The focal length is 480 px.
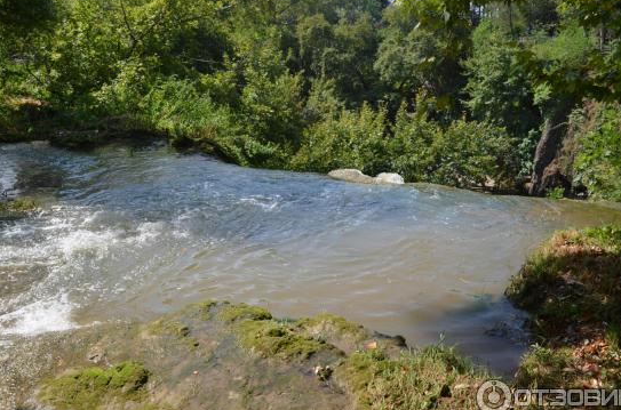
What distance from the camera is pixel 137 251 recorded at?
18.8 feet

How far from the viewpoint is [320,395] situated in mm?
2754

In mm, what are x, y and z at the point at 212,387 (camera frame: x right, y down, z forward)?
(-585, 1086, 2839)

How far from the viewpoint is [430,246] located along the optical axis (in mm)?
6512

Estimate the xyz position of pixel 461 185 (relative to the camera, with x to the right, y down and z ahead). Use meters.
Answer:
(5.51, -0.71, 17.51)

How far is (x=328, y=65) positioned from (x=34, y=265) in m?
32.7

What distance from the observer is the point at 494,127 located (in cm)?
2260

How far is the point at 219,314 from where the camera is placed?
368 centimetres

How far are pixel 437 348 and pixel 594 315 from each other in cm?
174

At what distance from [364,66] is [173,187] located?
3020 centimetres

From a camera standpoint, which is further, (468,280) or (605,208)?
(605,208)

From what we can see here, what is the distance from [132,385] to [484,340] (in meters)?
2.76

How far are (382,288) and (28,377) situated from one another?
3.26 meters

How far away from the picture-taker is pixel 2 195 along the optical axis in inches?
298

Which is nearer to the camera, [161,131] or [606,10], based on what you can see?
[606,10]

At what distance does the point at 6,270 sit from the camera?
4.89m

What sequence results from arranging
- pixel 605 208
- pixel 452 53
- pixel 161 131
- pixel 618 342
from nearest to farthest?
pixel 452 53 < pixel 618 342 < pixel 605 208 < pixel 161 131

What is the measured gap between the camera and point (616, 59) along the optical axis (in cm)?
406

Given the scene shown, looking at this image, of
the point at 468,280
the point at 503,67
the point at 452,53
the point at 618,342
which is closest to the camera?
the point at 452,53

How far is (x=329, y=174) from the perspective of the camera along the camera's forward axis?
13.1 metres

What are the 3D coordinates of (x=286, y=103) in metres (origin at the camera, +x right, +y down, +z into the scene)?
(-0.94, -3.95, 18.50)

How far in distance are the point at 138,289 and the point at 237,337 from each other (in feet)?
6.13

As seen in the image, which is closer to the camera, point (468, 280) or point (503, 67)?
point (468, 280)
